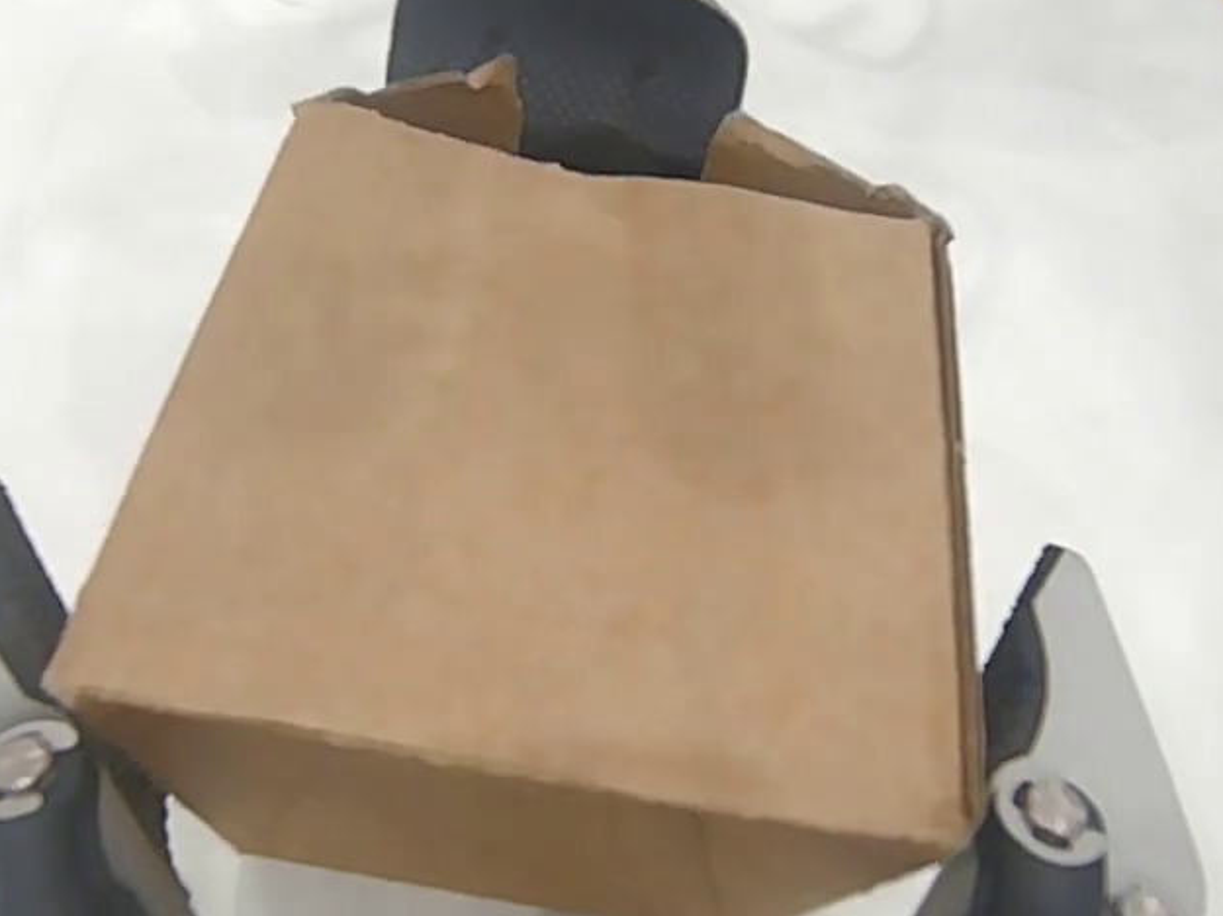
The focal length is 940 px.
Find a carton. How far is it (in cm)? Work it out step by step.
Pixel: (611, 366)
Edges: (145, 444), (969, 614)
Apparent size = √((969 − 145)² + (614 − 444)²) = 841 px
True size ≈ 8.1 cm
Depth = focal length × true size ÷ apparent size = 940 × 8.1 ÷ 841 = 9.1 cm
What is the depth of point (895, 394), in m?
0.10
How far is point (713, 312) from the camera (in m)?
0.10
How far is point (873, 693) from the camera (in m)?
0.08
